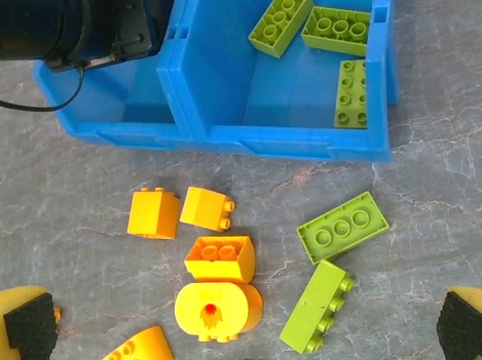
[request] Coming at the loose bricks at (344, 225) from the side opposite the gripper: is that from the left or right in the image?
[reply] Right
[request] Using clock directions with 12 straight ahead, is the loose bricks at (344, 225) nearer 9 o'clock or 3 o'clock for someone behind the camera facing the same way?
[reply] 3 o'clock
